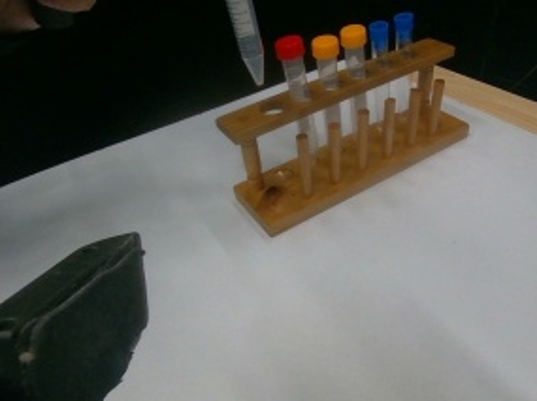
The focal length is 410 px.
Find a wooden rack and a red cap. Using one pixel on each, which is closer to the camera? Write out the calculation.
Wooden rack: pixel (285, 192), depth ≈ 36.1 cm
Red cap: pixel (291, 51), depth ≈ 30.6 cm
Comparison: 30.6 < 36.1
Closer to the camera: red cap
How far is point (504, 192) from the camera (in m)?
0.358
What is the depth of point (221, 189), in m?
0.400
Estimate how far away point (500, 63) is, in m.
1.431
